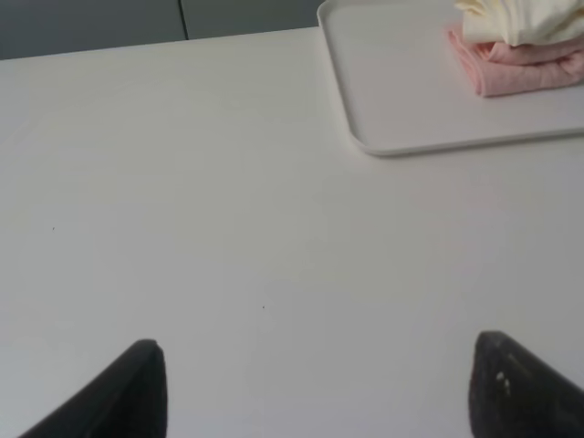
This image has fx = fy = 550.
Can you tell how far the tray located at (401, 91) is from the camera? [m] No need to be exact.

0.59 m from the camera.

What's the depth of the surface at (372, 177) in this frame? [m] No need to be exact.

Somewhere near 0.51 m.

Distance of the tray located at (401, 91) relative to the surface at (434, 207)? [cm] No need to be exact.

About 16 cm.

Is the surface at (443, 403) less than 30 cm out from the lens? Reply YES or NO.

NO

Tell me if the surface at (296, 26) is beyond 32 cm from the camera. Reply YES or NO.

YES

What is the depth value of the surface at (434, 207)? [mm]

Estimated at 486 mm.

